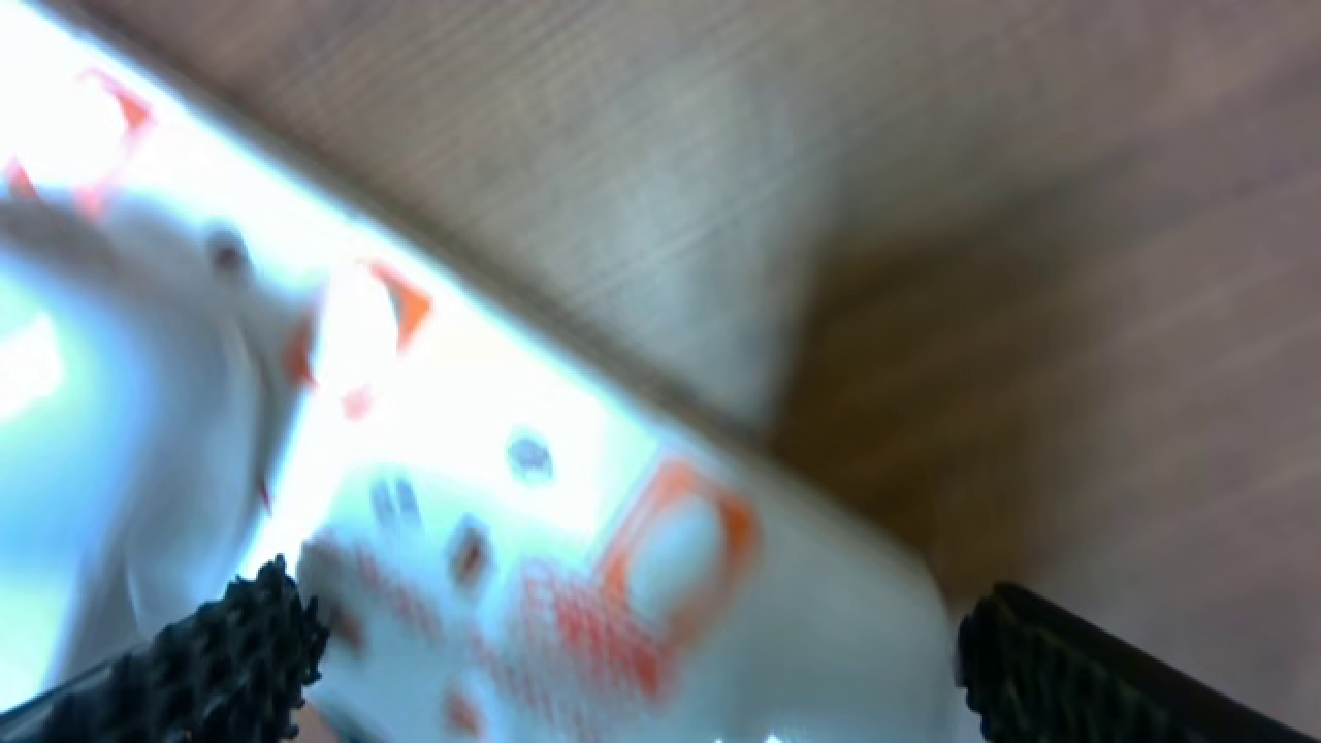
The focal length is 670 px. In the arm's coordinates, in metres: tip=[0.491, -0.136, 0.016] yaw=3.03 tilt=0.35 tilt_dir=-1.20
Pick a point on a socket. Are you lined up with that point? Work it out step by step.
Socket: at (517, 475)
Spot straight below the gripper: (653, 615)
Offset right in the image ≈ -0.018 m
Offset up in the image ≈ 0.021 m
Image right, in the arm's axes = (cos(yaw), sin(yaw)) = (cos(3.03), sin(3.03)) = (-0.994, 0.111)
Image up, in the arm's axes = (-sin(yaw), cos(yaw)) = (-0.111, -0.994)
Move = offset right × image right + offset up × image up = -0.018 × (-0.994, 0.111) + 0.021 × (-0.111, -0.994) = (0.016, -0.023) m
Target = tip + move = (0.491, -0.136) + (0.016, -0.023) = (0.507, -0.159) m
Distance to move = √(0.016² + (-0.023)²) = 0.028 m
Lined up (within 0.02 m)? 0.028 ≥ 0.02, so no
